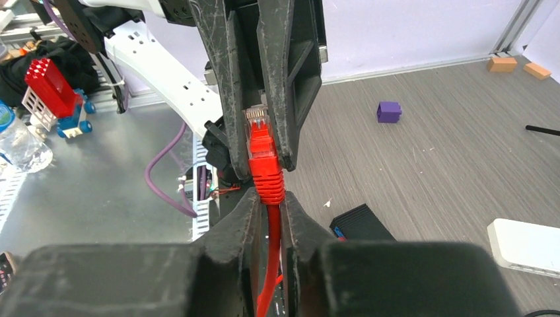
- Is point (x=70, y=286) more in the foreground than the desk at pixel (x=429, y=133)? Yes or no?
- Yes.
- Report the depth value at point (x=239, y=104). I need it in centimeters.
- Its depth is about 12.3 centimetres.
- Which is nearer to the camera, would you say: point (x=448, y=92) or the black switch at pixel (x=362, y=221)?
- The black switch at pixel (x=362, y=221) sits closer.
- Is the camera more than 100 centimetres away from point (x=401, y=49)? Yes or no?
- No.
